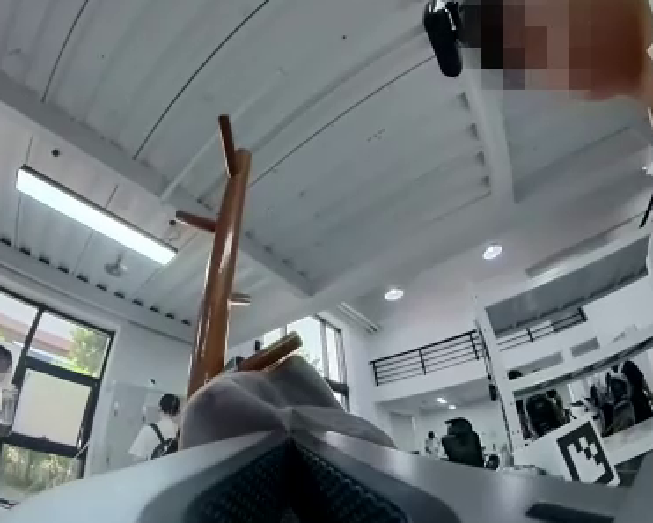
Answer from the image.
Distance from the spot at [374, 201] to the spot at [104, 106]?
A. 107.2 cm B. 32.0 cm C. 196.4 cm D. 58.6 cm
C. 196.4 cm
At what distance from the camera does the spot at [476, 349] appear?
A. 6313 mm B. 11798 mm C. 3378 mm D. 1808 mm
A. 6313 mm
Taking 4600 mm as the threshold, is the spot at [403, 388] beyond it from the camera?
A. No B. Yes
B. Yes
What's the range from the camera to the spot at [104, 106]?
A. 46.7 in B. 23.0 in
A. 46.7 in
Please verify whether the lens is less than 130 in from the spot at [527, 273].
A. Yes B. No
B. No
